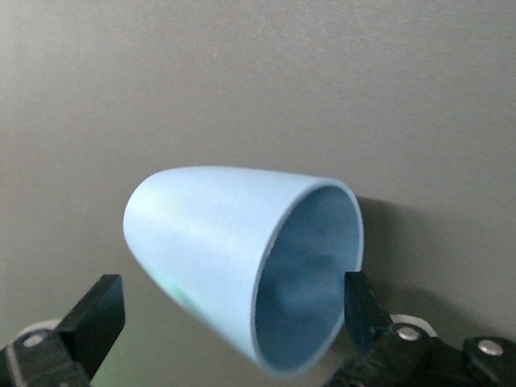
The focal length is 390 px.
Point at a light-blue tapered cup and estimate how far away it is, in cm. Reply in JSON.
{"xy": [253, 248], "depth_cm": 12.2}
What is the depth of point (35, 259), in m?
0.386
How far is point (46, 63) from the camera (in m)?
0.364
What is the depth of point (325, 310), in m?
0.162
